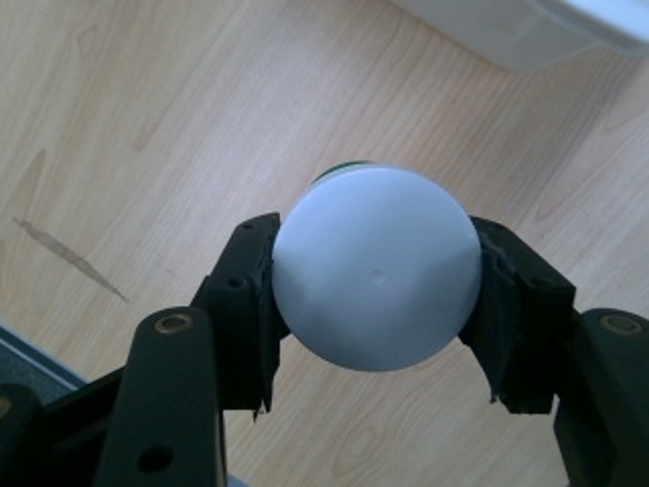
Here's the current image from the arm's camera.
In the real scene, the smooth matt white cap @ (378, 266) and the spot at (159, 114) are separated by 22cm, point to point.
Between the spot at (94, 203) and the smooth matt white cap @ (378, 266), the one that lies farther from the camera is the spot at (94, 203).
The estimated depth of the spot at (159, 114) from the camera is 27cm.
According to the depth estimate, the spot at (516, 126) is 24cm from the camera.
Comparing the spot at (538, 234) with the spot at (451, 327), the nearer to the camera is the spot at (451, 327).
